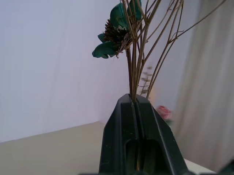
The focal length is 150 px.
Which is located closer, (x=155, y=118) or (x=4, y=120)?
(x=155, y=118)

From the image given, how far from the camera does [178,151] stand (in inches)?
2.51

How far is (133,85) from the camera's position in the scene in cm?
9.4

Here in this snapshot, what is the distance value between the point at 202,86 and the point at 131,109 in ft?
4.35

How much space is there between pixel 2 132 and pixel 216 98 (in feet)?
4.40

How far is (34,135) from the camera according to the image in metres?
0.61

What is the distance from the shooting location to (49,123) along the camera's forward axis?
25.25 inches

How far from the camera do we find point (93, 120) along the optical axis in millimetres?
824

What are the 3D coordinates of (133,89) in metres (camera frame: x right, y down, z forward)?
(0.011, 0.001, 0.093)

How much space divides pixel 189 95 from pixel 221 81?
0.26 m

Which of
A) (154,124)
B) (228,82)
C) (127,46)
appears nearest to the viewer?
(154,124)

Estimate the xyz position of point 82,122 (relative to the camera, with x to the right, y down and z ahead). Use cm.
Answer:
(-18.8, 18.7, 77.3)

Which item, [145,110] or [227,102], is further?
[227,102]

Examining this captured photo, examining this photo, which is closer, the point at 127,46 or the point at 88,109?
the point at 127,46

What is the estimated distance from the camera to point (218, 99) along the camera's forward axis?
1.11m

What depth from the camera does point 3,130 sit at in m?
0.52

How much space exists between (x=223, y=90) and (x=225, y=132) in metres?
0.31

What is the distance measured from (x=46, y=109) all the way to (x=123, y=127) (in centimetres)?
63.7

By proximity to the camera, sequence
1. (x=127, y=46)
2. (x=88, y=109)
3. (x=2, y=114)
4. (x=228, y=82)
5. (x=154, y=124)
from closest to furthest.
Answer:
(x=154, y=124) < (x=127, y=46) < (x=2, y=114) < (x=88, y=109) < (x=228, y=82)

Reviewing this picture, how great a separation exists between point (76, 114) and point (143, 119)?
2.338 feet

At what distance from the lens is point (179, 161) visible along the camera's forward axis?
6.1cm

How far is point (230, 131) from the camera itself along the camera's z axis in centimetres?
103.8

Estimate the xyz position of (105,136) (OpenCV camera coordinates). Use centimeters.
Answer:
(-0.5, 2.2, 6.6)
